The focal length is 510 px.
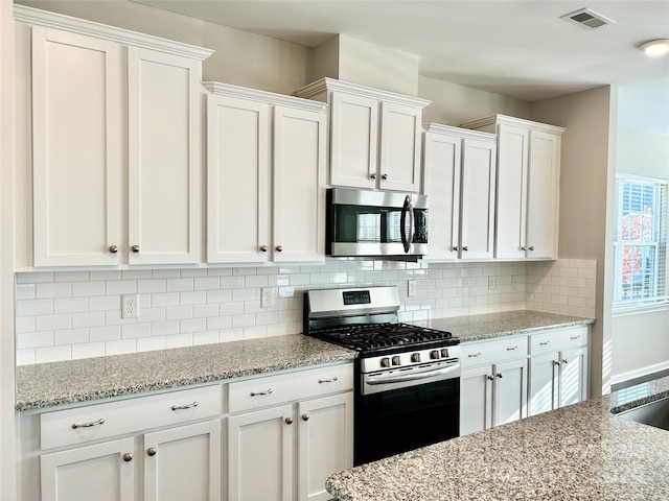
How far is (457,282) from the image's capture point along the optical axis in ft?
13.4

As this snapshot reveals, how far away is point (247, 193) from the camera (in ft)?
8.79

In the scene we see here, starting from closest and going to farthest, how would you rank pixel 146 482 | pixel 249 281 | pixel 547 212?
pixel 146 482
pixel 249 281
pixel 547 212

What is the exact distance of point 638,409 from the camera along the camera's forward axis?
178cm

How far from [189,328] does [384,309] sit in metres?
1.36

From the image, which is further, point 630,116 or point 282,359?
point 630,116

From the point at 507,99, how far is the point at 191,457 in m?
3.76

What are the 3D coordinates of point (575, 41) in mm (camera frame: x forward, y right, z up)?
(3084, 1469, 1278)

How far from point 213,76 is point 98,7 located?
0.65m

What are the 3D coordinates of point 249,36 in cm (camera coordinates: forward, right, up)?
(302, -51, 128)

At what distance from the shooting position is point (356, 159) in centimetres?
305

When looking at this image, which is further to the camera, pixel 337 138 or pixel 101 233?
pixel 337 138

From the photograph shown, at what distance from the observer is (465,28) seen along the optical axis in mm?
2926

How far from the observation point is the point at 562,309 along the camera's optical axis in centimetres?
430

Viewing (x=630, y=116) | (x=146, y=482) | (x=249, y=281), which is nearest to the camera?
(x=146, y=482)

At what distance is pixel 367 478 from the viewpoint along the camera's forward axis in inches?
49.7

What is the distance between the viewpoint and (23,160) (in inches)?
82.5

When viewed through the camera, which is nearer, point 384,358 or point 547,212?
point 384,358

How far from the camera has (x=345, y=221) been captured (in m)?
2.97

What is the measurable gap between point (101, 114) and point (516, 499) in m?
2.18

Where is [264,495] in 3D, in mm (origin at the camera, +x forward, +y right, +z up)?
(2461, -338, -1193)

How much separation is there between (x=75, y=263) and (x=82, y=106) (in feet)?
2.25

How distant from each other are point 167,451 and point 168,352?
0.60 m
